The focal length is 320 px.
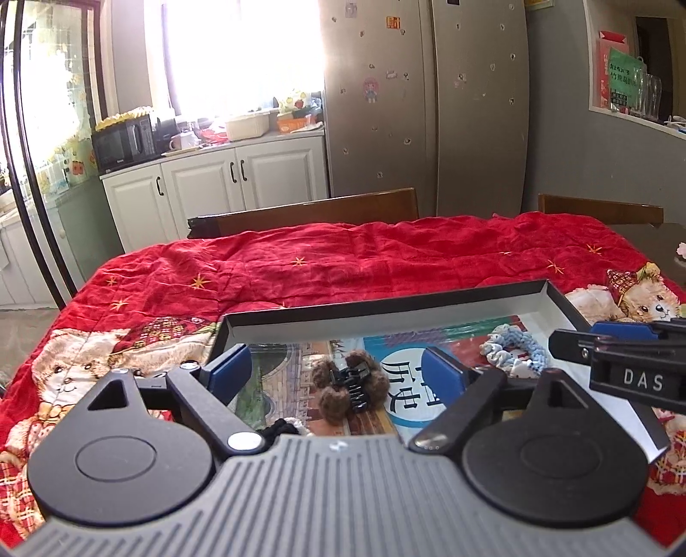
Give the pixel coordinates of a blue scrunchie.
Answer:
(515, 349)

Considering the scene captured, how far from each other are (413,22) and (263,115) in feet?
3.068

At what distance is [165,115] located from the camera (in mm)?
1560

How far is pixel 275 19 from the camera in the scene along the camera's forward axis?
4.944ft

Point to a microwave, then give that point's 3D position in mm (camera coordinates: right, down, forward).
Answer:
[124,144], at (-1232, -735, 1418)

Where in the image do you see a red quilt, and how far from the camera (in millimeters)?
(343, 257), 413 millimeters

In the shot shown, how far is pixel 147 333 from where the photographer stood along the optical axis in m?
0.311

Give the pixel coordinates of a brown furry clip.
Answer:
(350,384)

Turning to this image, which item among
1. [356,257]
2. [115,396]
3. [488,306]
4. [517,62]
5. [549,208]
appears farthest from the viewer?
[517,62]

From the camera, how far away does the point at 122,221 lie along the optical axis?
64.95 inches

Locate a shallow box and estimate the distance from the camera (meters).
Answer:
(386, 304), 0.280 meters

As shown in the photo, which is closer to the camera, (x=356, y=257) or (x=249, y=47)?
(x=356, y=257)

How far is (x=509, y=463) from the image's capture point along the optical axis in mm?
48

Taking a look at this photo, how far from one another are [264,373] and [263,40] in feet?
6.841

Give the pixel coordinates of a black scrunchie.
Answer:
(279, 429)

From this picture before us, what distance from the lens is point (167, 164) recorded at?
59.15 inches

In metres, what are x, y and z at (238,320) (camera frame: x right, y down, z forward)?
(-0.091, 0.044, 0.276)

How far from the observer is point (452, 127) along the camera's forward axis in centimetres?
117.2

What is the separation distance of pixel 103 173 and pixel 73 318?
1.727m

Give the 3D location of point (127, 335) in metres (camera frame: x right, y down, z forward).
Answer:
(-0.245, 0.073, 0.304)

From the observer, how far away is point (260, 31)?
154.6 cm

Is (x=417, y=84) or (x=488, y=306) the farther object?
(x=417, y=84)

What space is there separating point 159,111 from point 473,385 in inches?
83.84
